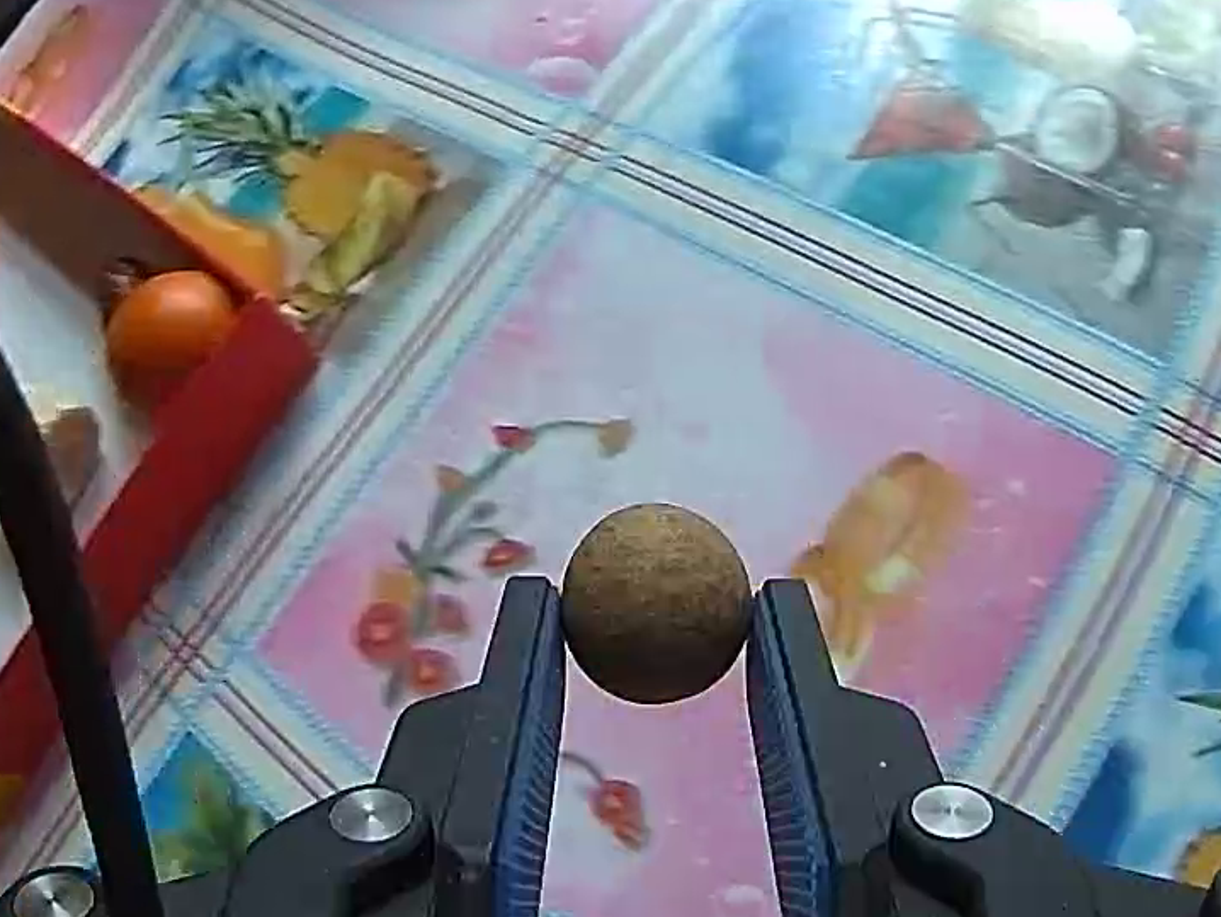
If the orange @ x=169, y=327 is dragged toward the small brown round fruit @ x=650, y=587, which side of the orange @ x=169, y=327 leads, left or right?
right

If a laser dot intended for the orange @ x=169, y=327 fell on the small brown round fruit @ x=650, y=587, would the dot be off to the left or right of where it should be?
right

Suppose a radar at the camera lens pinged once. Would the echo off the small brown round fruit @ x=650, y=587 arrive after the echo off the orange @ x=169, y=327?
no

